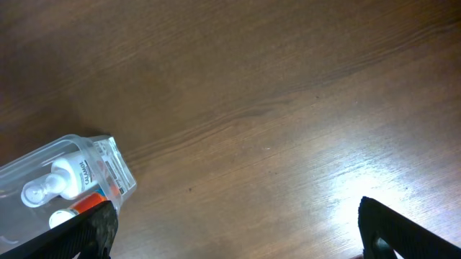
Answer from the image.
Query: Please say distance from gripper finger tip until the white bottle. In cm, please.
Result: Looks like 30.3 cm.
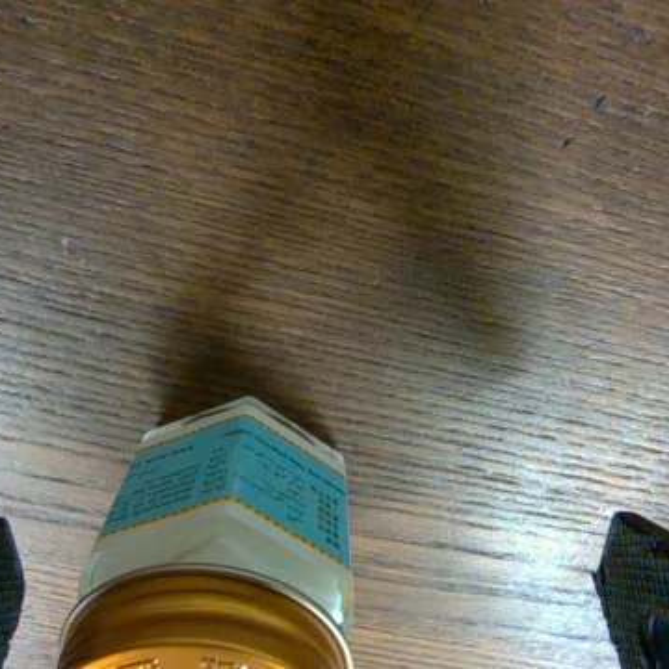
Query: Please say distance from gripper finger tip until the gold lid. In cm, please.
Result: Looks like 3.0 cm.
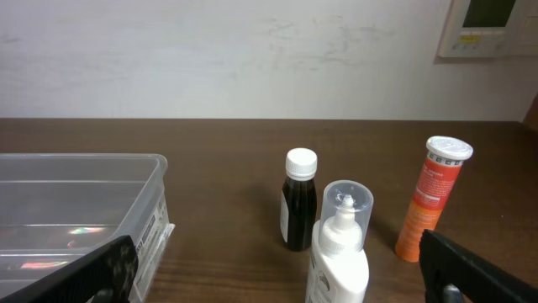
Query: Please say distance from gripper finger tip until the dark bottle near [298, 201]. In cm, please.
Result: Looks like 18.1 cm.
